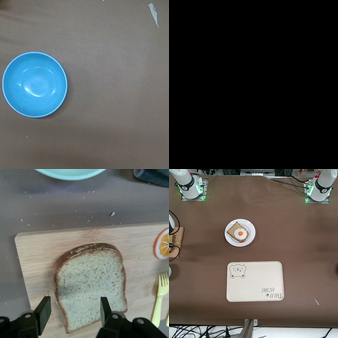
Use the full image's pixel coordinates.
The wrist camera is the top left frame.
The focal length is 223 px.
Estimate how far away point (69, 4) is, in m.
0.493
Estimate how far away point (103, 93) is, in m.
0.512
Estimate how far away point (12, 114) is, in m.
0.519
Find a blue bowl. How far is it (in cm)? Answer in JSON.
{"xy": [34, 84], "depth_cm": 49.9}
